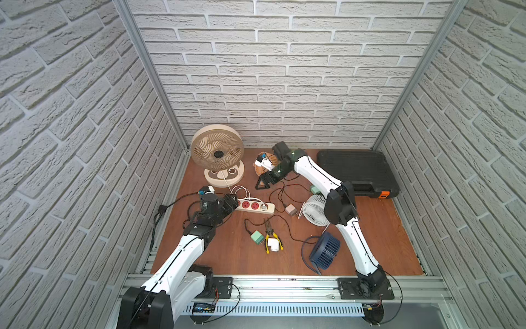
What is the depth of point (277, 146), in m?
0.826
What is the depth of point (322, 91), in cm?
97.9
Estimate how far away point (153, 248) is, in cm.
87.0
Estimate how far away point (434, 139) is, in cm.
81.5
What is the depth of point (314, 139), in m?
1.225
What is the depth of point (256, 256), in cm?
83.2
